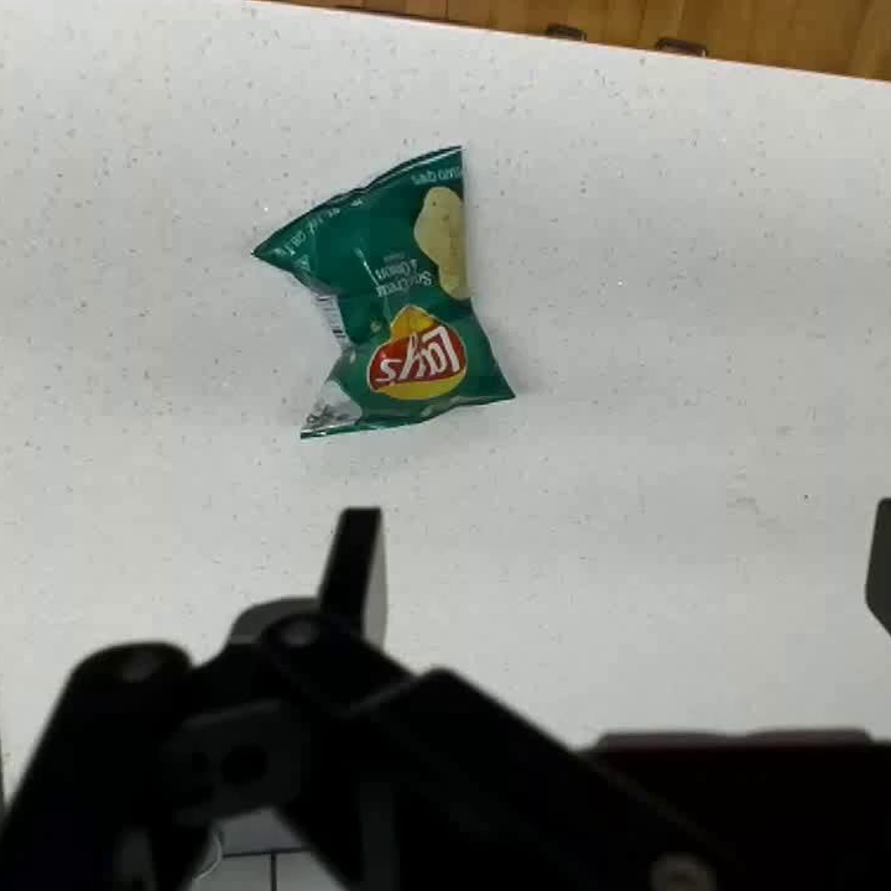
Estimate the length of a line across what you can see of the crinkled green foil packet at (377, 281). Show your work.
Physical size ≈ 13.2 cm
Opposite edges: (353, 189), (414, 422)
Apparent size = √((414 − 353)² + (422 − 189)²) = 241 px
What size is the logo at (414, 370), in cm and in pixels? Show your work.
Physical size ≈ 4.8 cm
Opposite edges: (399, 398), (442, 324)
Apparent size = √((442 − 399)² + (398 − 324)²) = 86 px
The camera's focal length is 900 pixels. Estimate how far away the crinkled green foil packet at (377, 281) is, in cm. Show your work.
Depth = focal length × physical size ÷ apparent size = 900 × 13.2 ÷ 241 = 49.3 cm
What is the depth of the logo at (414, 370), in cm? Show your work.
Depth = focal length × physical size ÷ apparent size = 900 × 4.8 ÷ 86 = 50.2 cm
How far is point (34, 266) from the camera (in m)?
0.491
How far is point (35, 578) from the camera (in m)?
0.579
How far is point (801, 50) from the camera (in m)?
0.531
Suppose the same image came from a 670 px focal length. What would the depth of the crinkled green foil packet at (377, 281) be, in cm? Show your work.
Depth = focal length × physical size ÷ apparent size = 670 × 13.2 ÷ 241 = 36.7 cm
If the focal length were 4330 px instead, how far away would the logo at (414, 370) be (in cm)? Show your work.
Depth = focal length × physical size ÷ apparent size = 4330 × 4.8 ÷ 86 = 241.7 cm
